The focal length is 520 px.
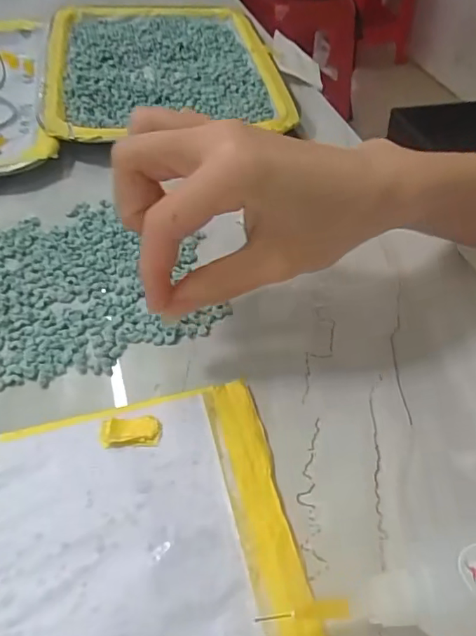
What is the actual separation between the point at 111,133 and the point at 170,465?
0.24 meters

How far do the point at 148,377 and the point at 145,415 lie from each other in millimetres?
25

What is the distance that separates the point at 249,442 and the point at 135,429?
0.160ft

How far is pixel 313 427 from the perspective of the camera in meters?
0.23

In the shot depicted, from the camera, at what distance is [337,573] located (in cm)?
19.2

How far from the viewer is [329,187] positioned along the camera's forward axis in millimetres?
199

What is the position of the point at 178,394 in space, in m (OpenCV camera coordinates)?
(-0.027, 0.035, 0.238)

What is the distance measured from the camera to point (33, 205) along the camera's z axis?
1.101 ft

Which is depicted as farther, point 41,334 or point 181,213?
point 41,334

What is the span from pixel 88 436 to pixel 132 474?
0.03m

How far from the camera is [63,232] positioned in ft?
1.03

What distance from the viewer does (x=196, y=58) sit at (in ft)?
1.59

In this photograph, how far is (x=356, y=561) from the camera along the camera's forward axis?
0.20m

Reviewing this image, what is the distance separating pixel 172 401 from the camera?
0.24 metres

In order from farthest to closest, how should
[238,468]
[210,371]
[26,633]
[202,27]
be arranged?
[202,27], [210,371], [238,468], [26,633]

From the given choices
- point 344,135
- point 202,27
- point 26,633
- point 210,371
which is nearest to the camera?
point 26,633

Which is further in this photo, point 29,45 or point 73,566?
point 29,45

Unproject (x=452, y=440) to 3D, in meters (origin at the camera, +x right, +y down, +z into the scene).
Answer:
(0.098, 0.055, 0.231)

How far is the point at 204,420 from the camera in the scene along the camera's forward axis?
22.8cm

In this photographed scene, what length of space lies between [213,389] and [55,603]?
9.9cm

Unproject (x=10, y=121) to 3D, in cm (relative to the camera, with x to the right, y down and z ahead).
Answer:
(-17.3, -15.0, 40.1)

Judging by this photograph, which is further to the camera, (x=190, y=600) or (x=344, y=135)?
(x=344, y=135)
